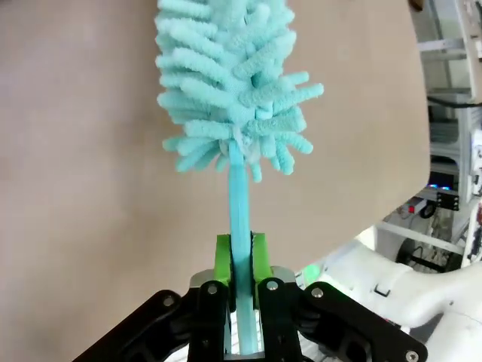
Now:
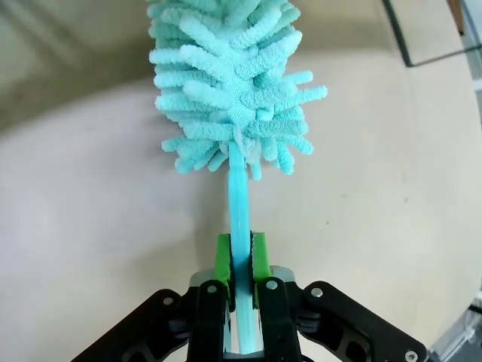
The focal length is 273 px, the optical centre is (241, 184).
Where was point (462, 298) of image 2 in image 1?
[414, 174]
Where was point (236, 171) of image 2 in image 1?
moved
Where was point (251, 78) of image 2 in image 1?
moved
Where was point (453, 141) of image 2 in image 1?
[393, 42]
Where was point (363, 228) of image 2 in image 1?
[332, 67]
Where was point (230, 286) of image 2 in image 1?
on the gripper
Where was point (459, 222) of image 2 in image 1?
[403, 101]
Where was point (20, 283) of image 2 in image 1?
[96, 59]
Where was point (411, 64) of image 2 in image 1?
out of view
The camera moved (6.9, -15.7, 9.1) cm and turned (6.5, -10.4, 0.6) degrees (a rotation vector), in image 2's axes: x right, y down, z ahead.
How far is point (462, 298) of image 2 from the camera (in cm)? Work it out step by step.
Match in image 1: (414, 174)
Lens distortion: too large to triangulate
Estimated depth ≈ 30.6 cm
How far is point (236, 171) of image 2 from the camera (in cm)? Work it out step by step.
Match in image 1: it moved, so can't triangulate
Estimated depth ≈ 12.6 cm
